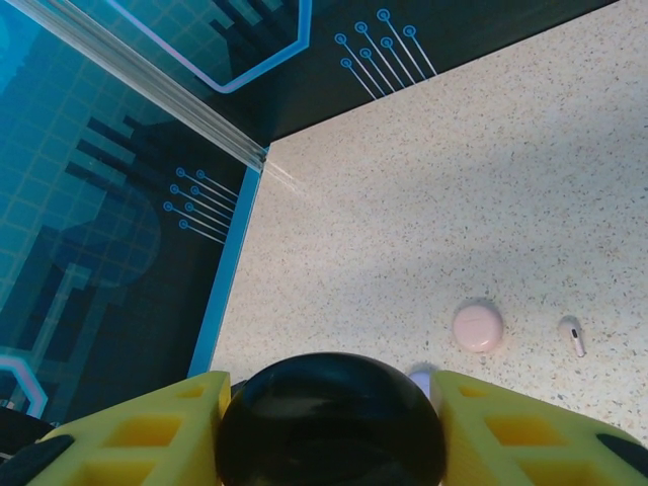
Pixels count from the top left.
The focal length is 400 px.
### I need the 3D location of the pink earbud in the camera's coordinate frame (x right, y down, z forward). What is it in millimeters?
(216, 78, 344)

